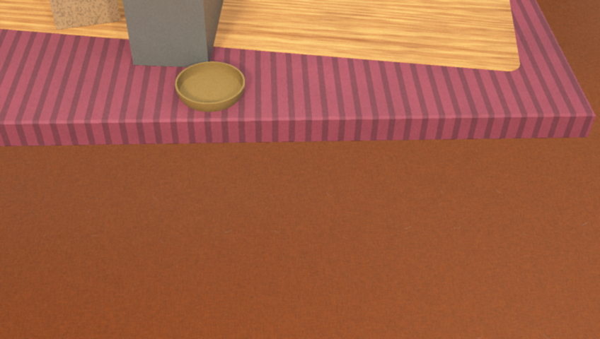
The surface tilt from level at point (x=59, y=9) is 90°.
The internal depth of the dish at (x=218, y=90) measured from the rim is 9 mm.
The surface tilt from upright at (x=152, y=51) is 0°.
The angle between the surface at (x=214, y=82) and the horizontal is 0°.
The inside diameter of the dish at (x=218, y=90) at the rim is 60 mm.
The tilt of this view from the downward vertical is 46°.
